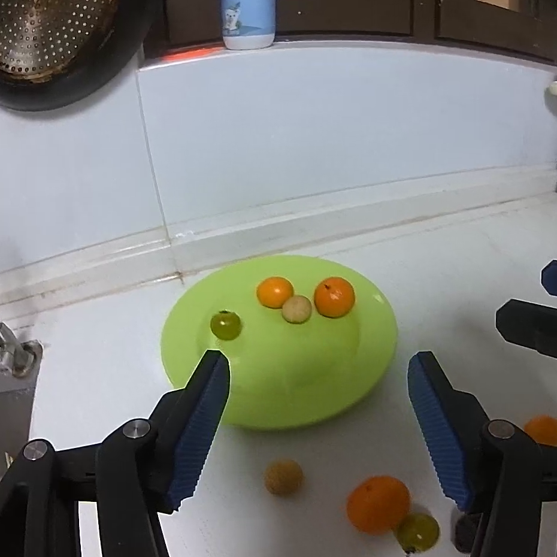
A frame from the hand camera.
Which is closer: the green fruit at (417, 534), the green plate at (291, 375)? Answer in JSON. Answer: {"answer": "green fruit"}
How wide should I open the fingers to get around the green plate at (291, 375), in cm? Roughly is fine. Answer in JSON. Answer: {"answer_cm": 21}
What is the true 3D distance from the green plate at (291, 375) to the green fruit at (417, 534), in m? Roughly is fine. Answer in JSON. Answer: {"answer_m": 0.17}
